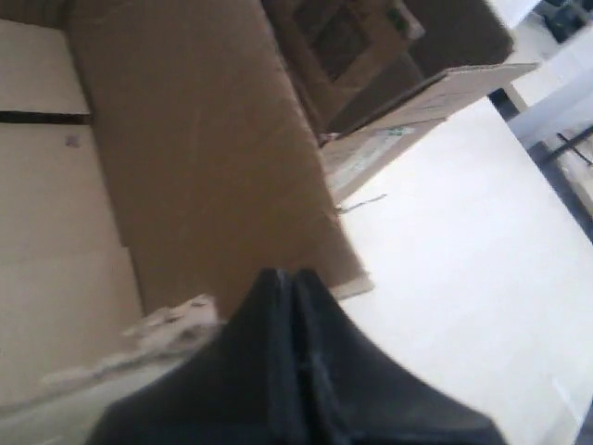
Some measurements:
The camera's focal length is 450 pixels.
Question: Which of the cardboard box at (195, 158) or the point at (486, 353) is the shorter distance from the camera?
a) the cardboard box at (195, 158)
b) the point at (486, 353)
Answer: a) the cardboard box at (195, 158)

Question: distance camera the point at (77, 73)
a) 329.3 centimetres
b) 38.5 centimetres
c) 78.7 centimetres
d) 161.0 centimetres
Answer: b) 38.5 centimetres

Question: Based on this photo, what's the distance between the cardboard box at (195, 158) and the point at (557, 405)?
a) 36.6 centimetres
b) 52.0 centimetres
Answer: b) 52.0 centimetres

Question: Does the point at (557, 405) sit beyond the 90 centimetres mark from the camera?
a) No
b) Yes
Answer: a) No

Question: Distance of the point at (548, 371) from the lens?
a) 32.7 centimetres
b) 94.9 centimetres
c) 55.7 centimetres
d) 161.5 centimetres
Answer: c) 55.7 centimetres

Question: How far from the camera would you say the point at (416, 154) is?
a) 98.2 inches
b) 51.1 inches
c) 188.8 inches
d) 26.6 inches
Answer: d) 26.6 inches

